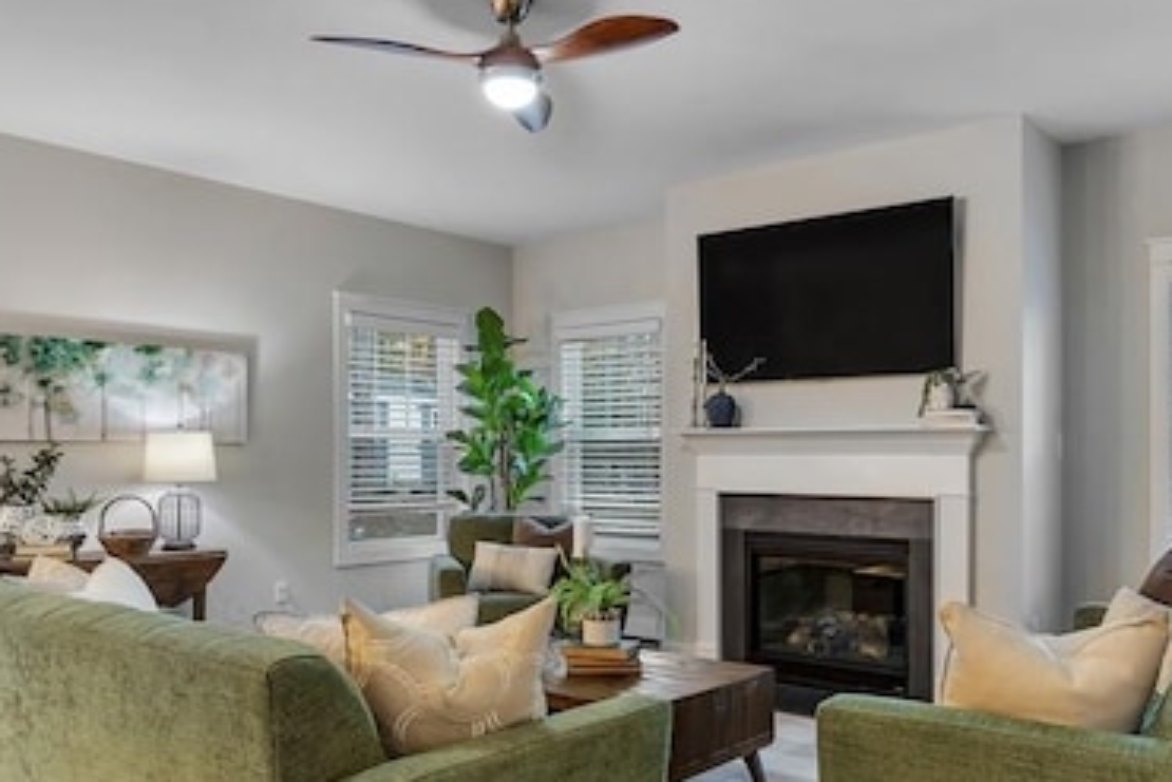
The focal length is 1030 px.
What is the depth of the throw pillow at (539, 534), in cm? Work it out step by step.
Edge pixels: (512, 532), (573, 537)
Physical size ~ 33.5 cm
Size in the image = sqrt((573 - 512)**2 + (537 - 532)**2) = 61 px
Distance from the camera = focal length * physical size / size in the image = 1030 * 33.5 / 61 = 565.7 cm
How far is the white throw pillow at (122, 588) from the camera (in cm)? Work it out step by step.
Edge pixels: (75, 590), (159, 607)
Physical size ~ 23.6 cm
Size in the image = sqrt((159 - 75)**2 + (607 - 590)**2) = 86 px
Distance from the camera = focal length * physical size / size in the image = 1030 * 23.6 / 86 = 282.7 cm
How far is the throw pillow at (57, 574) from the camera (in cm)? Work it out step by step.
Edge pixels: (28, 567), (88, 580)
Physical size ~ 17.9 cm
Size in the image = sqrt((88 - 28)**2 + (580 - 567)**2) = 61 px
Distance from the camera = focal length * physical size / size in the image = 1030 * 17.9 / 61 = 302.2 cm
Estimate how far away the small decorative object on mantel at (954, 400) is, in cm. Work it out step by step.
Edge pixels: (917, 416), (989, 416)
Physical size ~ 32.3 cm
Size in the image = 989 - 917 = 72 px
Distance from the camera = focal length * physical size / size in the image = 1030 * 32.3 / 72 = 462.1 cm
